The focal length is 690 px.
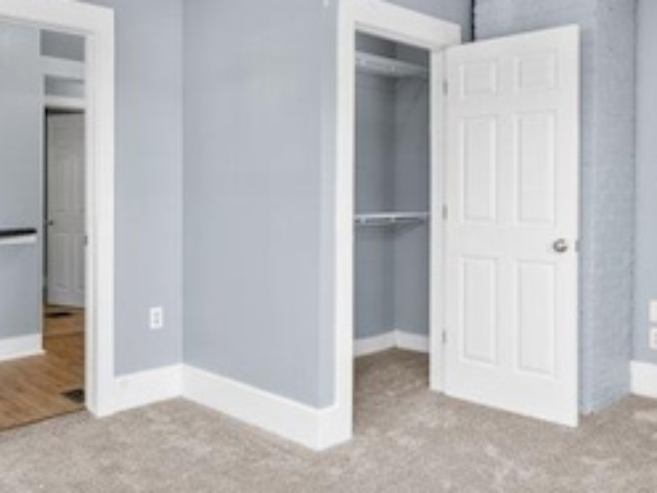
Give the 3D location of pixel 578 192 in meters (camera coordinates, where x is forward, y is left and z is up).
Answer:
(3.56, -1.34, 0.30)

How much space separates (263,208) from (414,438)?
1.41 meters

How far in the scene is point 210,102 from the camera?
3.97 meters

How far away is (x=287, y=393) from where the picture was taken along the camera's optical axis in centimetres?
361

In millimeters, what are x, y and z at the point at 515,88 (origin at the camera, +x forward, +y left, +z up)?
(3717, -1054, 893)

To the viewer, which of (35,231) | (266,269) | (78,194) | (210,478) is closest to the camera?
(210,478)

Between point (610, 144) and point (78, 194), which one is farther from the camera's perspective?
point (78, 194)

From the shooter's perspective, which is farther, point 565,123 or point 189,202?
point 189,202

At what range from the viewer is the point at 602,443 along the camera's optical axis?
340 cm

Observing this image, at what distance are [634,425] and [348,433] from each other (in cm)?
152

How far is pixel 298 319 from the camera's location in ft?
11.6

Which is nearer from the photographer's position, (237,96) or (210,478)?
(210,478)

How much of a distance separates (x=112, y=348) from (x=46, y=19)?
1.80 m

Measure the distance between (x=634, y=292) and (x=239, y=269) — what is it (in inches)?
93.5

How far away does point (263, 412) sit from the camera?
373 cm

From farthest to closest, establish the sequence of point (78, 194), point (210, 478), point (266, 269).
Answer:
point (78, 194), point (266, 269), point (210, 478)

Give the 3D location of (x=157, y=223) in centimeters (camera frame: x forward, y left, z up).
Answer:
(415, 99, 16)

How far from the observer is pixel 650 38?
3.92m

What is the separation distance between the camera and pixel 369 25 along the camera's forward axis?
3.53 metres

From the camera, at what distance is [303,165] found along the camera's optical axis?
3.45m

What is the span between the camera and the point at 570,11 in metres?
3.69

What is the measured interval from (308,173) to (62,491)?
5.73 ft

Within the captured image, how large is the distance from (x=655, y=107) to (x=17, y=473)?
12.7 ft
